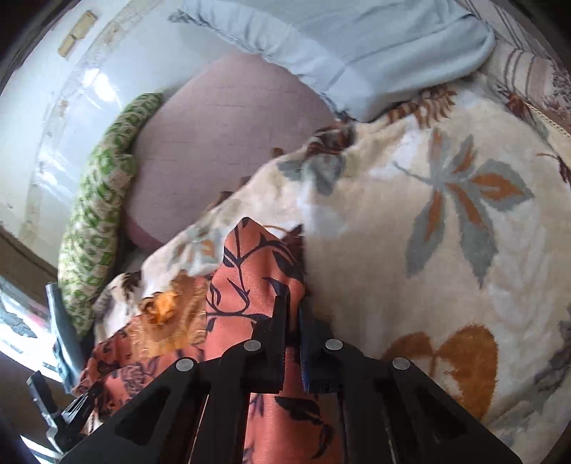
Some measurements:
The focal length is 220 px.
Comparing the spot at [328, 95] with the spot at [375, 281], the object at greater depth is the spot at [328, 95].
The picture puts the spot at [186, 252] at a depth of 32.9 centimetres.
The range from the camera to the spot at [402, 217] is 17.5 centimetres.
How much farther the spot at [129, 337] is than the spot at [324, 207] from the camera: 8.8 centimetres.
